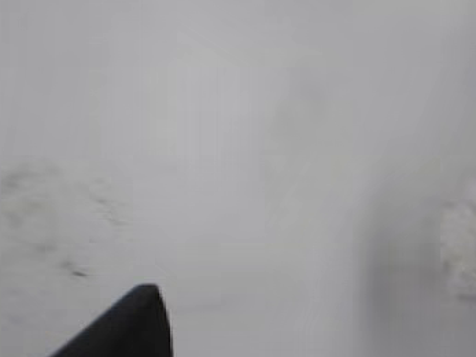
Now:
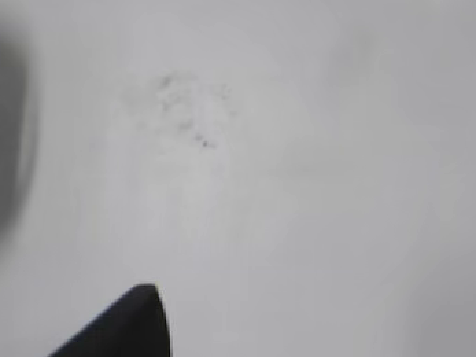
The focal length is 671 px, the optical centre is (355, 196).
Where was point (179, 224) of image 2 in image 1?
out of view
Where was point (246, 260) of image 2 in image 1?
out of view
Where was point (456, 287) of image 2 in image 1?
out of view
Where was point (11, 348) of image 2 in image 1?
out of view
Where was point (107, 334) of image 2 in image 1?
on the gripper
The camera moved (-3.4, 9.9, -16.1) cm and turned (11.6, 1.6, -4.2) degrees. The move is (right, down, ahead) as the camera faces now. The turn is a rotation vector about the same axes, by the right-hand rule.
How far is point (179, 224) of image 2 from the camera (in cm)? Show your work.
In image 1: out of view, so can't triangulate
Depth by eye ≈ 38.6 cm
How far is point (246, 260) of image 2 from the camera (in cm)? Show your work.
In image 1: out of view, so can't triangulate
Depth by eye ≈ 38.6 cm
